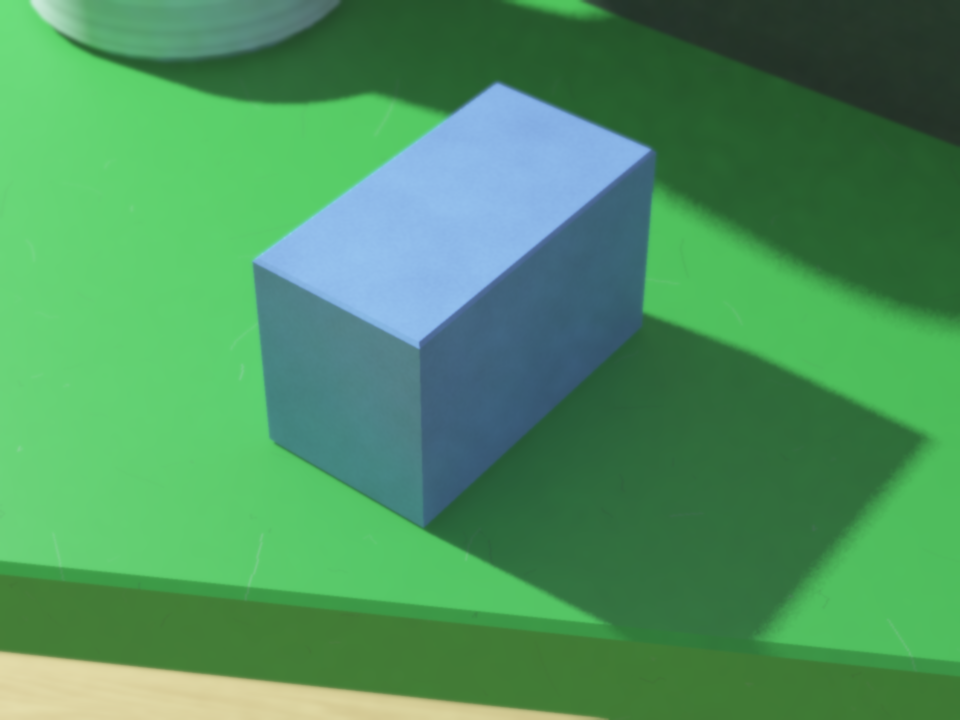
How far does the camera sit from the block seen at column 454, row 298? Measure in cm. Format: JSON
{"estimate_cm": 37.2}
What's the camera depth reading for the spot at pixel column 92, row 17? Measure in cm. Format: JSON
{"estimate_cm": 52.1}
Say the depth of the spot at pixel column 280, row 275. Measure in cm. Format: JSON
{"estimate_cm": 37.8}
How far from the block seen at column 454, row 298 is the spot at pixel column 438, row 459? Measure in cm. Format: JSON
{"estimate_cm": 3.7}
